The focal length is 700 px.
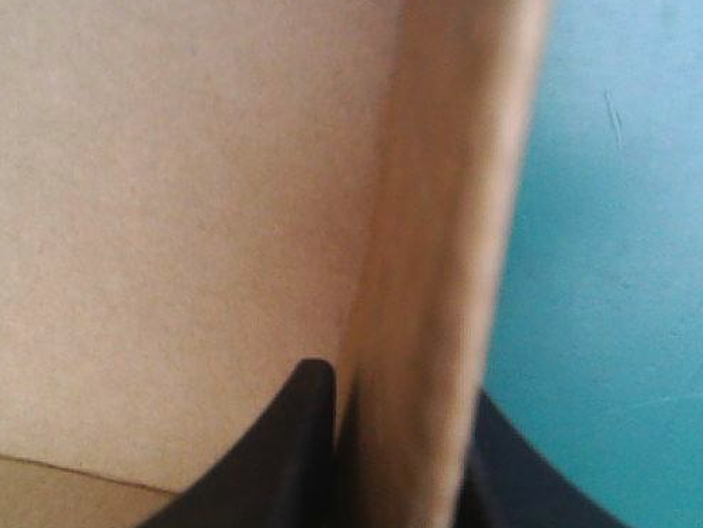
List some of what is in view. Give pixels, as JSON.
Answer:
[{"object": "wall", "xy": [447, 275]}]

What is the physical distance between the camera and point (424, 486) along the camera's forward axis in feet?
0.303

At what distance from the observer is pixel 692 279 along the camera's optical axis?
0.160 metres

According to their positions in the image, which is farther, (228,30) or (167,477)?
(167,477)

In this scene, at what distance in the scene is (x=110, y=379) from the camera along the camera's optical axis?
0.621 feet

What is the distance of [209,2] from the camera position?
0.152 meters

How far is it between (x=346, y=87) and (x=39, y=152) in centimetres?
7.6

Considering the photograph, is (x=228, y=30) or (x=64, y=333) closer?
(x=228, y=30)

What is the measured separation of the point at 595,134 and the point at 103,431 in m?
0.147

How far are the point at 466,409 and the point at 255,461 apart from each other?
0.031m

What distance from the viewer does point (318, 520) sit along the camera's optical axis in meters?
0.105

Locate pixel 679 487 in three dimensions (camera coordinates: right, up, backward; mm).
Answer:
(82, -56, -179)

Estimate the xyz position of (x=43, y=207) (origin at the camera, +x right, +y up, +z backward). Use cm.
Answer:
(-7.5, 1.4, -17.5)

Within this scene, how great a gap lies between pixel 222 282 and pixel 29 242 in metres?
0.049

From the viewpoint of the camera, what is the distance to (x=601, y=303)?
0.165 m

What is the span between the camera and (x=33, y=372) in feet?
0.628

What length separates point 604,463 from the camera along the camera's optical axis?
0.179 metres

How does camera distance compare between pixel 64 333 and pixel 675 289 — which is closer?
pixel 675 289
